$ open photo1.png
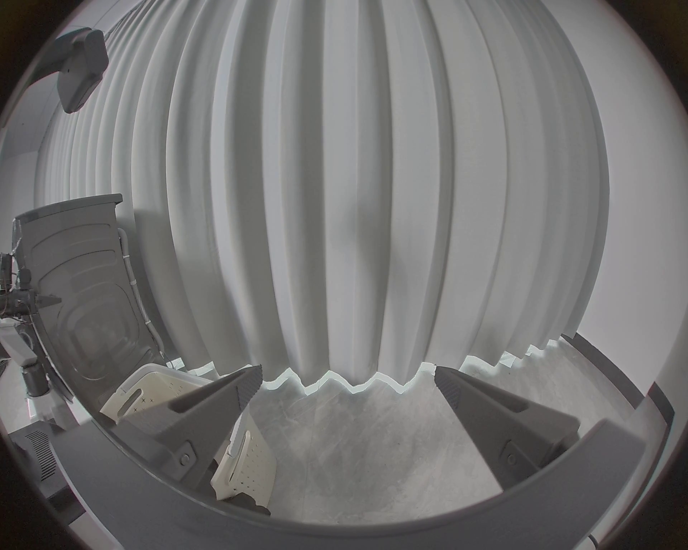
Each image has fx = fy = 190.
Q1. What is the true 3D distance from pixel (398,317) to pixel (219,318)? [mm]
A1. 681 mm.

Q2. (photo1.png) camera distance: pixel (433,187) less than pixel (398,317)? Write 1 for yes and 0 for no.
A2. 1

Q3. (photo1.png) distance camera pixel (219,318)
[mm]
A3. 644 mm.

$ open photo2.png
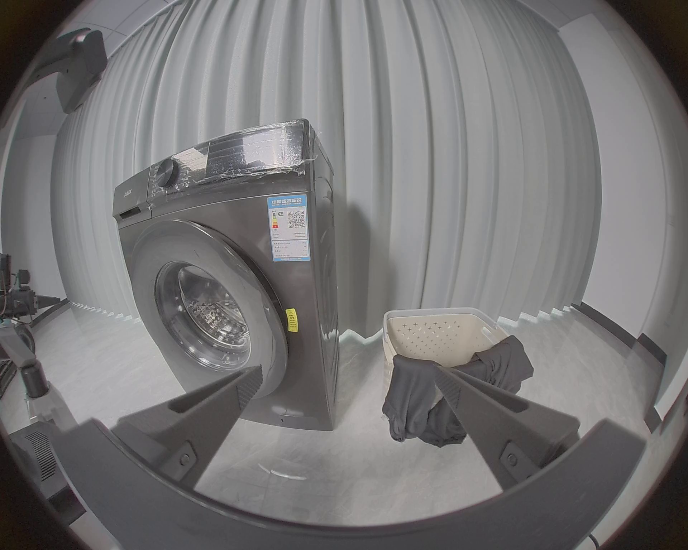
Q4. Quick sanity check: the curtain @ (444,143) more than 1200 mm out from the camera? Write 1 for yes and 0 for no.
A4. 0

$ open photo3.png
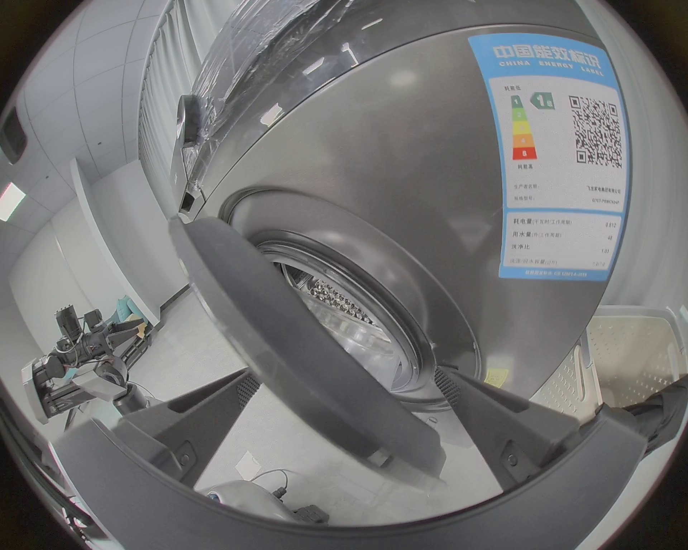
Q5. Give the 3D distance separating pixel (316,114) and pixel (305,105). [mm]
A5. 9 mm.

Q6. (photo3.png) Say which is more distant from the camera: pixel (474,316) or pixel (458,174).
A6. Pixel (474,316).

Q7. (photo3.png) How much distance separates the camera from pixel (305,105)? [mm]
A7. 76 mm.

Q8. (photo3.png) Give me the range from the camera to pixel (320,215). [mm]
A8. 127 mm.

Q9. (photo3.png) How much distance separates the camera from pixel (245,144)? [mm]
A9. 112 mm.

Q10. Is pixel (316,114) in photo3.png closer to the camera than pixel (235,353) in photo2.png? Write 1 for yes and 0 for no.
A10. 1

